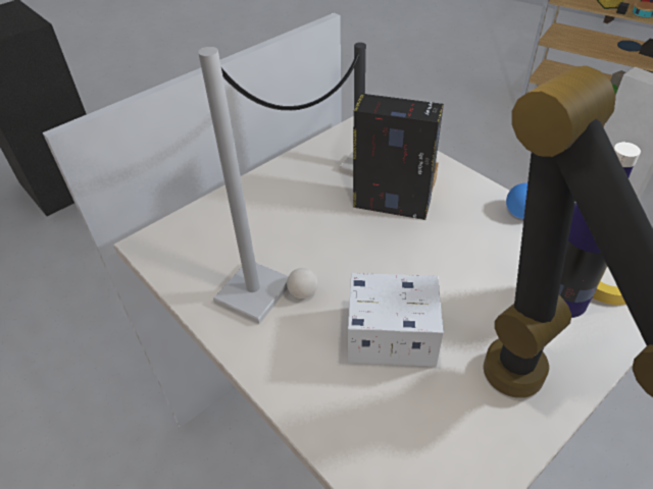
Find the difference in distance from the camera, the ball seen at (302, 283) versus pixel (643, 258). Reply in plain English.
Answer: Close to 37.1 cm.
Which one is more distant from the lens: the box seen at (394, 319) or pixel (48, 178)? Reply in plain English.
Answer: The more distant is pixel (48, 178).
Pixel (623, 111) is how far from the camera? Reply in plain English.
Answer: About 202.2 cm.
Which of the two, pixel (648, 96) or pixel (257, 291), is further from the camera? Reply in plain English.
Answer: Farther: pixel (648, 96)
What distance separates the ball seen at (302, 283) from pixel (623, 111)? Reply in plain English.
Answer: It comes to 166.1 cm.
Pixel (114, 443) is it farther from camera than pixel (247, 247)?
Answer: Yep.
